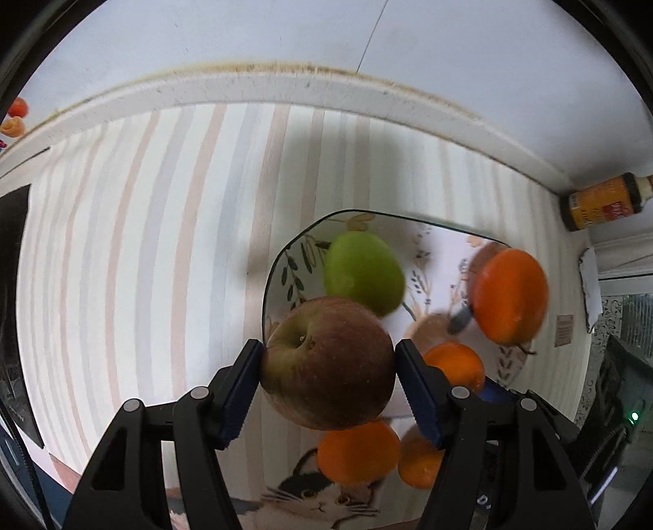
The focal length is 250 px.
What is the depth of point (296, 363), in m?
0.092
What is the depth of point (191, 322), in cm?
17.6
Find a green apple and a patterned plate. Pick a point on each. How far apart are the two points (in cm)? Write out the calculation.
Green apple: pixel (363, 271), depth ≈ 14.6 cm
Patterned plate: pixel (438, 258), depth ≈ 20.6 cm
Offset across the image ≈ 7.8 cm
Depth offset = 20.6 - 14.6 = 6.0 cm
Total distance = √(offset across the image² + depth offset²) = √(7.8² + 6.0²) = 9.8 cm
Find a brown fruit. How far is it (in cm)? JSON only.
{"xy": [327, 367], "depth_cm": 8.8}
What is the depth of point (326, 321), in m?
0.099
